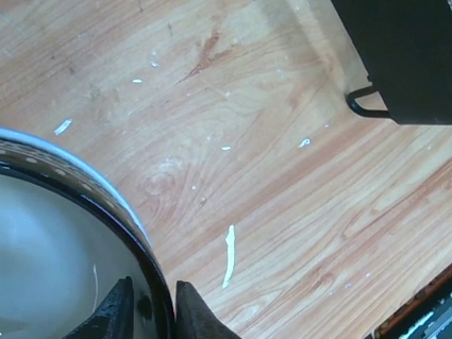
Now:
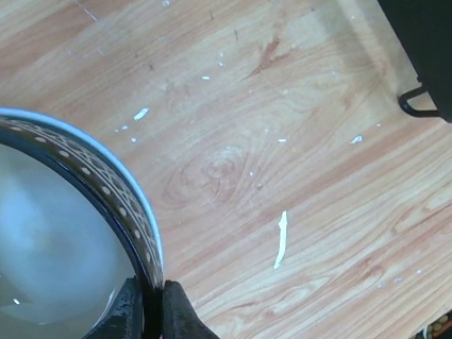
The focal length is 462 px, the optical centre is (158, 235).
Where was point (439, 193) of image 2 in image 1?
[387, 194]
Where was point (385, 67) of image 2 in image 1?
[332, 63]
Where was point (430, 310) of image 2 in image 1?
[379, 312]
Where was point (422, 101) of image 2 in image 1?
[372, 100]
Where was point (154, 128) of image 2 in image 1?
[80, 142]
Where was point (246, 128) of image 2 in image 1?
[185, 136]
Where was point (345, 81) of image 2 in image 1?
[290, 79]
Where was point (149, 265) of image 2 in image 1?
moved
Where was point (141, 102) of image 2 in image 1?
[63, 113]
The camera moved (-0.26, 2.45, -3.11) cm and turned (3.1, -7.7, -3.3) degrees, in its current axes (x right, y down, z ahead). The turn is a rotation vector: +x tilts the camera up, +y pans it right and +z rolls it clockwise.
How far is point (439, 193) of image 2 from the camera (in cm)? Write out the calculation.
Same point in image 1: (387, 194)
Lens distortion: small
With the camera's turn undone = (387, 194) rotated by (-3.1, 7.7, 3.3) degrees = (471, 233)
Shift in y = 233 − 193 = 40 px
Pixels from centre = 233 − 235 = -2 px
Depth = (focal length × move down − pixels from centre × move ahead) / shift = (462 × 2.45 − (-2) × (-3.11)) / 40 = (1131.9 − 6.22) / 40 = 1125.68 / 40 = 28.1 cm
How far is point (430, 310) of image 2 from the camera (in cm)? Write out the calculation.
Same point in image 1: (379, 312)
Lens distortion: small
With the camera's turn undone = (379, 312) rotated by (-3.1, 7.7, 3.3) degrees = (458, 361)
Shift in y = 361 − 310 = 51 px
Pixels from centre = 361 − 235 = 126 px
Depth = (focal length × move down − pixels from centre × move ahead) / shift = (462 × 2.45 − 126 × (-3.11)) / 51 = (1131.9 − (-391.86)) / 51 = 1523.76 / 51 = 29.9 cm
